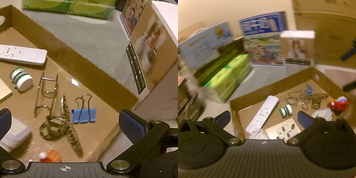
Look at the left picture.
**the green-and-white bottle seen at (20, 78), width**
4.3 cm

